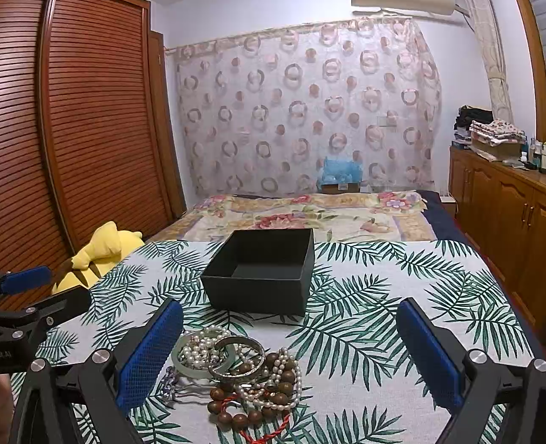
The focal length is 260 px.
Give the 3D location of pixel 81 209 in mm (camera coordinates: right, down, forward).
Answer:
(-806, -57, 879)

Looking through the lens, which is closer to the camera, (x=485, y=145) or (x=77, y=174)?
(x=77, y=174)

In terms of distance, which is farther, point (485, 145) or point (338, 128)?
point (338, 128)

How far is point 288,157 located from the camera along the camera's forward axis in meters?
2.197

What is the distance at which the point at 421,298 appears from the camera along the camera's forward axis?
0.285 m

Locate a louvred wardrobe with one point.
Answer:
(59, 134)

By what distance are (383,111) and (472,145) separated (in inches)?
30.33

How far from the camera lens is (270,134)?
2150 millimetres

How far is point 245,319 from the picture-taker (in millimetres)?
312

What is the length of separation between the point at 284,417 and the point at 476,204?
1.912 meters

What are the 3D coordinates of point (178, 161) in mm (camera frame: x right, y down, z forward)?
(-947, -602, 2445)

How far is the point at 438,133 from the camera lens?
179.3cm

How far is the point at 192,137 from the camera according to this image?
2.312 meters

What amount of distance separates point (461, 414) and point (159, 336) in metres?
0.104

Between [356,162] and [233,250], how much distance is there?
189.6 cm

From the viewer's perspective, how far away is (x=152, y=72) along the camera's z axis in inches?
49.01

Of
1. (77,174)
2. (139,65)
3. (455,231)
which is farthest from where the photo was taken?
(139,65)

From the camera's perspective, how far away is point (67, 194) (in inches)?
31.68
